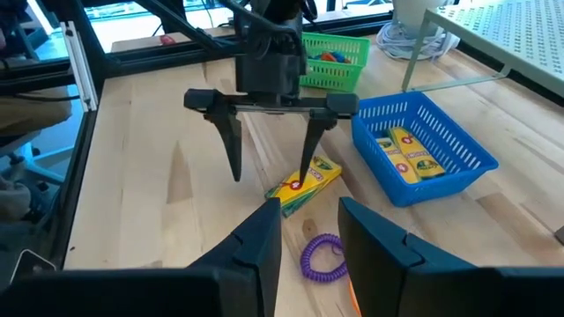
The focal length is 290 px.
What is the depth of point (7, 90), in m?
0.529
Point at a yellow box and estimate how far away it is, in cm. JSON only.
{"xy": [294, 194], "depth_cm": 32.9}
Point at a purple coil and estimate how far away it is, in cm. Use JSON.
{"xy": [320, 276], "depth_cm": 26.7}
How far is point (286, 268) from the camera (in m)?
0.280
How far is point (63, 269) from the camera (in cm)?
28.2
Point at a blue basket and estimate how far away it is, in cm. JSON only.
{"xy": [406, 110], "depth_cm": 40.8}
